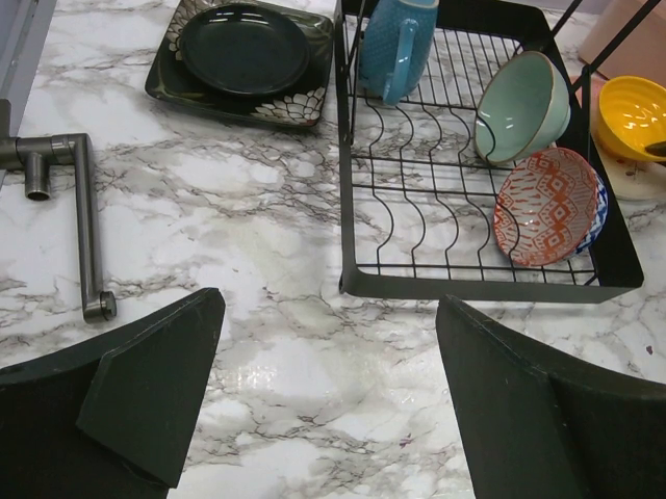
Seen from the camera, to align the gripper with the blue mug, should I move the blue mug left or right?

left

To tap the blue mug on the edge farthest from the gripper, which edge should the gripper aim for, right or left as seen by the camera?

right

